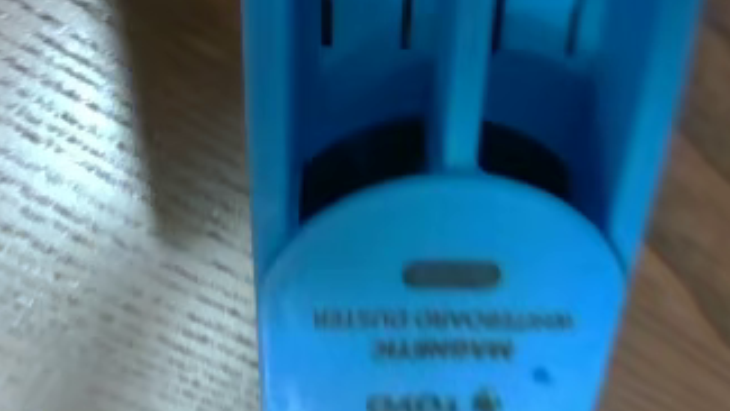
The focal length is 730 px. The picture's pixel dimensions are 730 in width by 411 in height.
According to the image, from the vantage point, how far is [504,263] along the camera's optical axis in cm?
9.5

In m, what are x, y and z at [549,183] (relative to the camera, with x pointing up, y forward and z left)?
(0.003, 0.103, -0.026)

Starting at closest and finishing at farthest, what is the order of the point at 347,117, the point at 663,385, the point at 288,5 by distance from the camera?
the point at 288,5, the point at 347,117, the point at 663,385

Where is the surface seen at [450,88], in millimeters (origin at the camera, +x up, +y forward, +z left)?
(14, 87, -10)

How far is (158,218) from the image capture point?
0.121 m

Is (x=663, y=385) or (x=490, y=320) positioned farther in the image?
(x=663, y=385)

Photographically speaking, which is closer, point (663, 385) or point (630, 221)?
point (630, 221)

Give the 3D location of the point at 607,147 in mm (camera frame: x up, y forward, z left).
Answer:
(8, 94, -32)

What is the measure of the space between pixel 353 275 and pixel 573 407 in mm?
42

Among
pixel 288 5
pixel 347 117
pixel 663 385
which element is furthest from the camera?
pixel 663 385

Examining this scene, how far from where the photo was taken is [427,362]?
0.340 ft

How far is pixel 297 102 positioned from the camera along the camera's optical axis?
9.2 centimetres

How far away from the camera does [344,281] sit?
0.315ft

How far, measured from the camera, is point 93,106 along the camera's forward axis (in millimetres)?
111

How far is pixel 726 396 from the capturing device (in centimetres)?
14.7

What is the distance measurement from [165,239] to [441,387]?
0.052 metres

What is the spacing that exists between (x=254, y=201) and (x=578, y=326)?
48mm

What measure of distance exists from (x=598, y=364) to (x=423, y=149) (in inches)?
1.59

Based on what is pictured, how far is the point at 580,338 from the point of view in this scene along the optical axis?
10.2cm

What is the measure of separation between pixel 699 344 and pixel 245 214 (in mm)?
90

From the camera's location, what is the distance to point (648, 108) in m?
0.087
